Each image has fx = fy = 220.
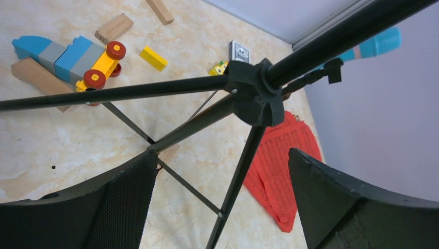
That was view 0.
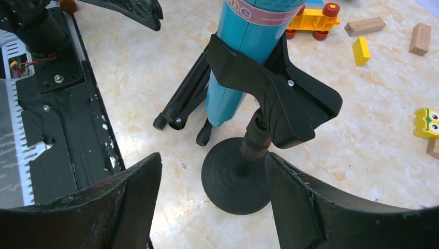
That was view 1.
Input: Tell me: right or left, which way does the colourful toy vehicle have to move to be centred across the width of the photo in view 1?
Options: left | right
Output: left
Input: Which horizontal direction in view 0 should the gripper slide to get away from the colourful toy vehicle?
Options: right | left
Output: right
